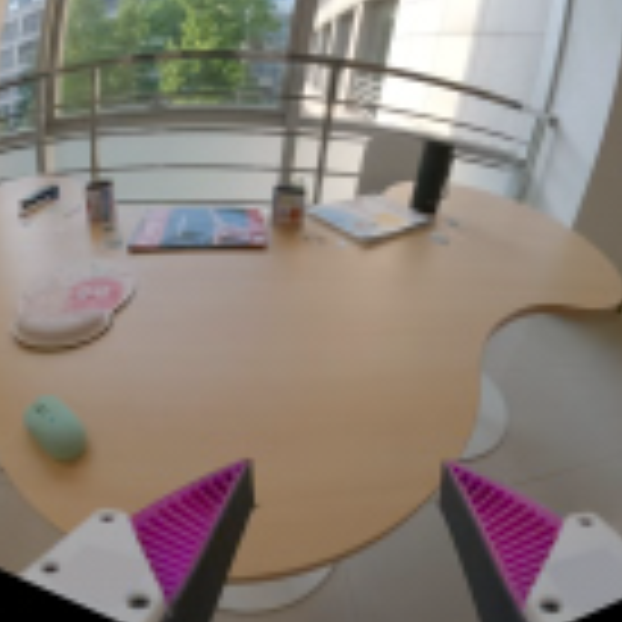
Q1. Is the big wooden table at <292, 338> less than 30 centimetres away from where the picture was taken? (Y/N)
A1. N

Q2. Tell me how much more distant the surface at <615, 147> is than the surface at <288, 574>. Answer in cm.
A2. 127.2

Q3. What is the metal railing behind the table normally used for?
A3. It is used to keep people from falling over an edge.

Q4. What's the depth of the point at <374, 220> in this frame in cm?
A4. 93.2

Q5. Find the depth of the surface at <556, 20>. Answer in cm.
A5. 162.2

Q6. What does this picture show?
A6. A two-fingered gripper faces a curved wooden table holding a green computer mouse, a mouse pad, books and a few other items, with a railing and windows behind.

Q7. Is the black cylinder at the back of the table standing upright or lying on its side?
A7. Standing upright

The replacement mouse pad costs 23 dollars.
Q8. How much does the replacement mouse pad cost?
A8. It costs 23 dollars.

